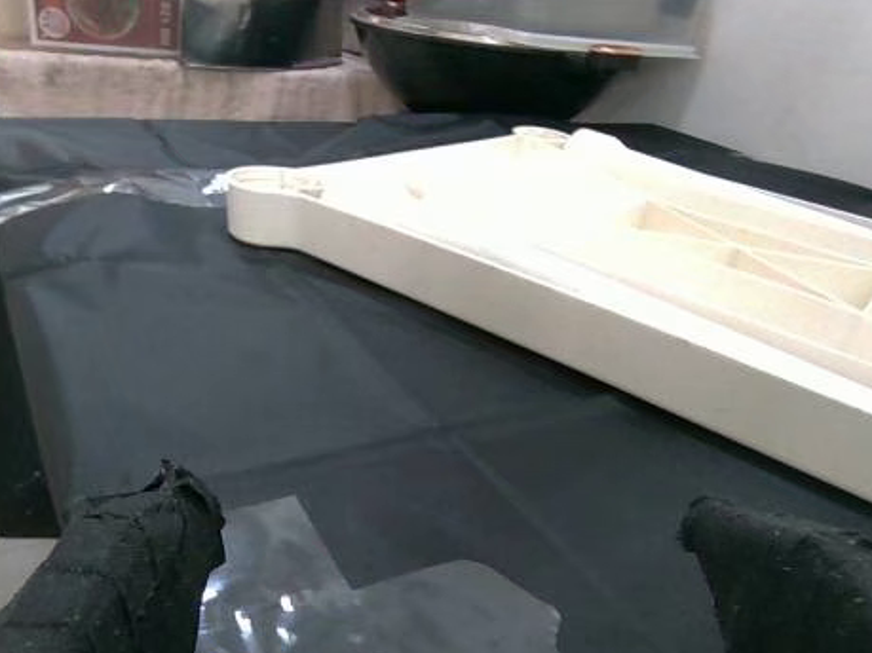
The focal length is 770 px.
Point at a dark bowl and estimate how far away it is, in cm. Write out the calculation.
Position in the image: (561, 80)
Edge pixels: (370, 57), (604, 87)
Apparent span = sqrt((604 - 370)**2 + (87 - 57)**2) = 236 px
Physical span ~ 26.5 cm
Distance = focal length * physical span / apparent span = 770 * 26.5 / 236 = 86.5 cm
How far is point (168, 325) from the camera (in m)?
0.36
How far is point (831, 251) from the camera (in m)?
0.50
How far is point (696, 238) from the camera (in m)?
0.50
